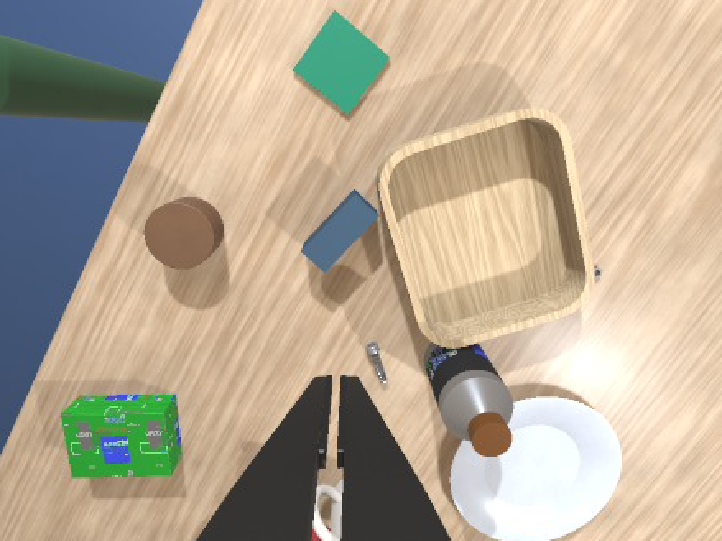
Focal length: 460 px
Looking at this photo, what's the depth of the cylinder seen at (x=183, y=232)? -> Roughly 37.7 centimeters.
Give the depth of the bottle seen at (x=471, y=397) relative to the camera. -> Maybe 35.9 centimeters.
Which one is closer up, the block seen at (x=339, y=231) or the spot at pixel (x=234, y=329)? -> That's the block seen at (x=339, y=231).
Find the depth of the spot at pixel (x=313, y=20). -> The depth is 36.6 centimeters.
